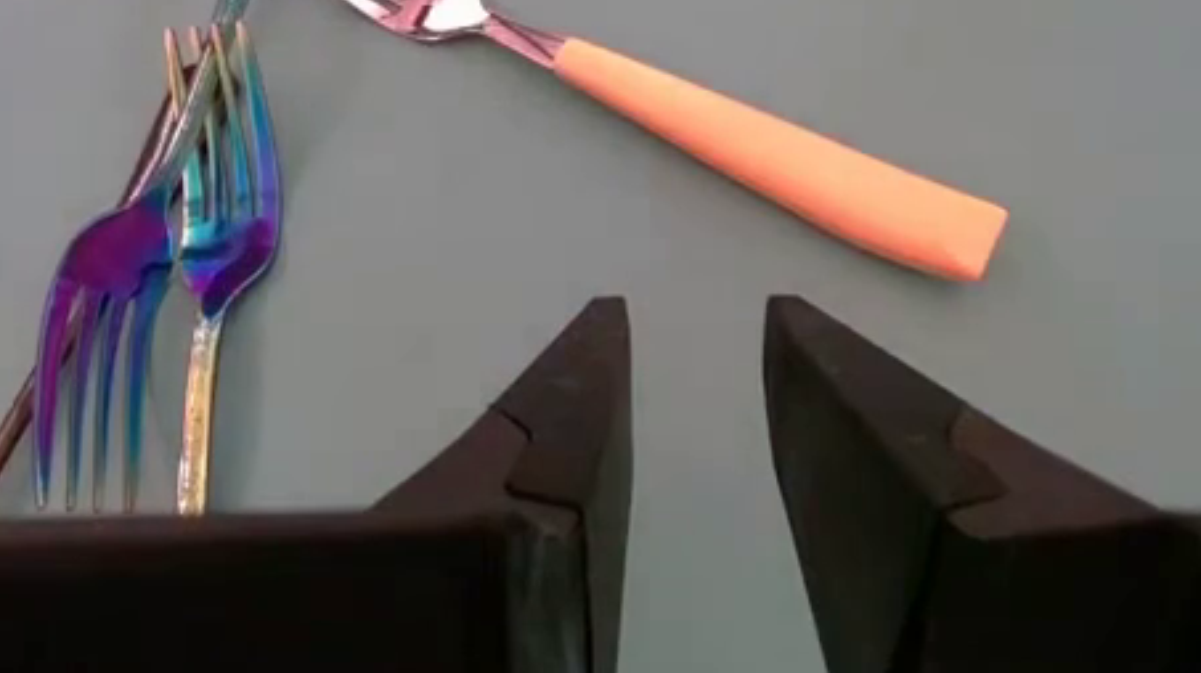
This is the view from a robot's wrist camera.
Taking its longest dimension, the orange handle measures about 10 centimeters.
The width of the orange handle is 2 centimeters.
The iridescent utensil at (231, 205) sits 21 centimeters from the camera.
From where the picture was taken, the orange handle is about 19 centimeters away.
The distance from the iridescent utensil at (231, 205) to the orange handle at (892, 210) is 16 centimeters.
